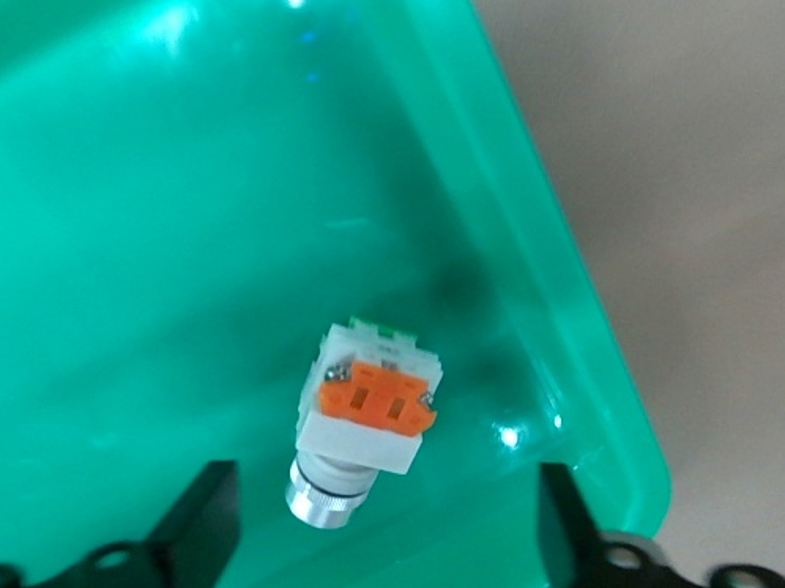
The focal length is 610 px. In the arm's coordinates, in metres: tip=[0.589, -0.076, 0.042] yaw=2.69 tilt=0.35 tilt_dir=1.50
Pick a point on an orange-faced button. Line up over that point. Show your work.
Orange-faced button: pixel (369, 407)
Spot straight below the gripper: (383, 440)
Gap right in the image ≈ -0.003 m
Gap up in the image ≈ 0.012 m
Image right, in the arm's axes = (cos(yaw), sin(yaw)) = (cos(2.69), sin(2.69)) = (-0.900, 0.436)
Image up, in the arm's axes = (-sin(yaw), cos(yaw)) = (-0.436, -0.900)
Move = gap right * image right + gap up * image up = -0.003 * (-0.900, 0.436) + 0.012 * (-0.436, -0.900) = (-0.003, -0.012) m
Target = tip + move = (0.589, -0.076) + (-0.003, -0.012) = (0.586, -0.088) m
Distance to move = sqrt((-0.003)^2 + (-0.012)^2) = 0.012 m
Lined up already (within 0.02 m)? 0.012 < 0.02, so yes
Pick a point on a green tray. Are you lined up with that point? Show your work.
Green tray: pixel (155, 183)
Spot straight below the gripper: (383, 440)
Gap right in the image ≈ -0.060 m
Gap up in the image ≈ 0.073 m
Image right, in the arm's axes = (cos(yaw), sin(yaw)) = (cos(2.69), sin(2.69)) = (-0.900, 0.436)
Image up, in the arm's axes = (-sin(yaw), cos(yaw)) = (-0.436, -0.900)
Move = gap right * image right + gap up * image up = -0.060 * (-0.900, 0.436) + 0.073 * (-0.436, -0.900) = (0.022, -0.092) m
Target = tip + move = (0.589, -0.076) + (0.022, -0.092) = (0.611, -0.168) m
Distance to move = sqrt(0.022^2 + (-0.092)^2) = 0.095 m
Lined up (within 0.02 m)? 0.095 >= 0.02, so no
